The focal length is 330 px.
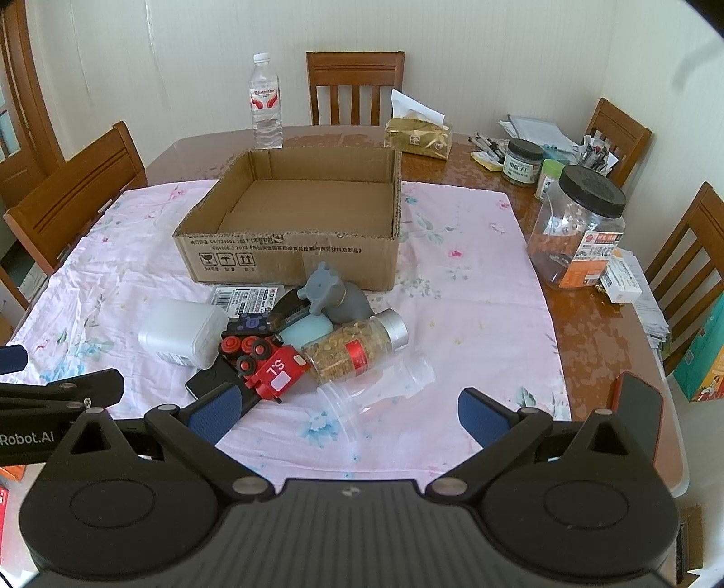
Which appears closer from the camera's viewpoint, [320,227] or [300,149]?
[320,227]

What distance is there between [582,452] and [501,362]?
278 millimetres

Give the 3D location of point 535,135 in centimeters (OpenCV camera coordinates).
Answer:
(71.7, -68.1, 103.5)

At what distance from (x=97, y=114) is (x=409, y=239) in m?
1.923

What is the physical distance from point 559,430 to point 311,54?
1.433 metres

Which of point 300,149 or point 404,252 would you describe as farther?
point 300,149

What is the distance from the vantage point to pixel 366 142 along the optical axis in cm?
67.0

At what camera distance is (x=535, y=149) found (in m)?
0.507

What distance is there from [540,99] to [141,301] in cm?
160.4

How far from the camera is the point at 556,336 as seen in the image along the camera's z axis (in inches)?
13.20

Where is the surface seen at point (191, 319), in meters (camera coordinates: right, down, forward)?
(-0.155, 0.009, 0.300)

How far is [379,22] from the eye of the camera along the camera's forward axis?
951 mm

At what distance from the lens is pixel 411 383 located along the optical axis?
1.004 ft

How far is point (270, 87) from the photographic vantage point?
0.540 metres

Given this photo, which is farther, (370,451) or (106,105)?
(106,105)

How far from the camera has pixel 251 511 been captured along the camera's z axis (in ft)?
0.156

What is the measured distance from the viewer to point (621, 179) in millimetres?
908

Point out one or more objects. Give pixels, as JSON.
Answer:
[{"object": "clear plastic cup", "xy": [376, 389]}]
